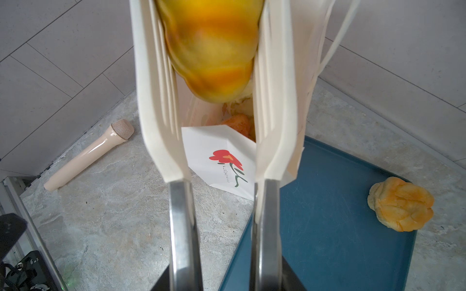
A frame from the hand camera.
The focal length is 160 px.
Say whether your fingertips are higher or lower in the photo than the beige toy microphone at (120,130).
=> lower
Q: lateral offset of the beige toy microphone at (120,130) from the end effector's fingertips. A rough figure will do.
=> left by 247 mm
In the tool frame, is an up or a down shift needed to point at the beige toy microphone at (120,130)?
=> down
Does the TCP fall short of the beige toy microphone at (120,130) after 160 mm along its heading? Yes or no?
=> yes
